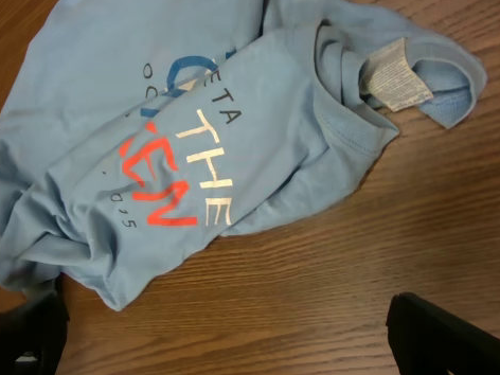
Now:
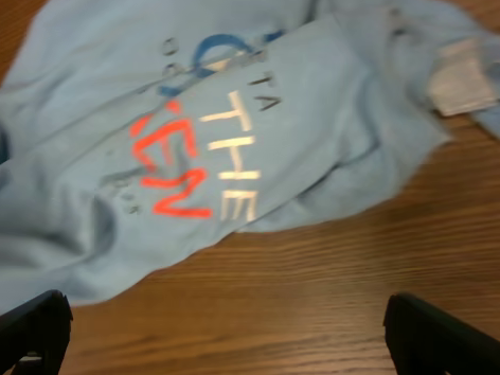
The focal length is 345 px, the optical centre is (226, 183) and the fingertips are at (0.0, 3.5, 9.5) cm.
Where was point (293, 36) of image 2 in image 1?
[243, 54]
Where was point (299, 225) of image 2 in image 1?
[274, 225]
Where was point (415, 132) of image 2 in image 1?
[357, 132]
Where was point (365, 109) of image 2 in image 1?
[313, 114]
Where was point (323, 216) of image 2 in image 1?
[293, 216]
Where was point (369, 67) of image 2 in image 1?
[309, 76]
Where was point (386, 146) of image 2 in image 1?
[333, 147]
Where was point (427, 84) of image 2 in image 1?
[366, 85]
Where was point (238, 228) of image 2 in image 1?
[221, 233]
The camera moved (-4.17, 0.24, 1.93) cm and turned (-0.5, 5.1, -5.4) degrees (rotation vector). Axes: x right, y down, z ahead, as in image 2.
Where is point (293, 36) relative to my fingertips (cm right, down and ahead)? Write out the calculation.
Match in image 1: (243, 54)
Lens distortion: small
Without the rotation = (243, 54) rotated by (0.5, -5.1, 5.4) degrees = (225, 52)
Parallax in x = 225 - 293 = -68 px
Pixels from centre = 225 - 226 = -1 px
Depth = (focal length · move right - pixels from centre · move ahead) / parallax = (345 · (-4.17) - (-1) · 1.93) / (-68) = (-1438.65 - (-1.93)) / (-68) = -1436.72 / (-68) = 21.1 cm
Right of the camera = (x - centre x) · depth / focal length = (293 - 226) · 21.1 / 345 = 4.1 cm
Down from the camera = (y - centre y) · depth / focal length = (36 - 183) · 21.1 / 345 = -9.0 cm
Offset = (right, down, depth) - fingertips = (4.1, -9.0, 21.1) - (0.0, 3.5, 9.5) = (4.1, -12.5, 11.6) cm
Between the fingers? no
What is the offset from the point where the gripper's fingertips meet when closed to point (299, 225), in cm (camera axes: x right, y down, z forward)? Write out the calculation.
Match in image 1: (274, 225)
Lens distortion: small
Without the rotation = (274, 225) rotated by (0.5, -5.1, 5.4) degrees = (239, 224)
Parallax in x = 239 - 299 = -60 px
Pixels from centre = 239 - 226 = 13 px
Depth = (focal length · move right - pixels from centre · move ahead) / parallax = (345 · (-4.17) - 13 · 1.93) / (-60) = (-1438.65 - 25.09) / (-60) = -1463.74 / (-60) = 24.4 cm
Right of the camera = (x - centre x) · depth / focal length = (299 - 226) · 24.4 / 345 = 5.2 cm
Down from the camera = (y - centre y) · depth / focal length = (225 - 183) · 24.4 / 345 = 3.0 cm
Offset = (right, down, depth) - fingertips = (5.2, 3.0, 24.4) - (0.0, 3.5, 9.5) = (5.2, -0.5, 14.9) cm
Between the fingers? no
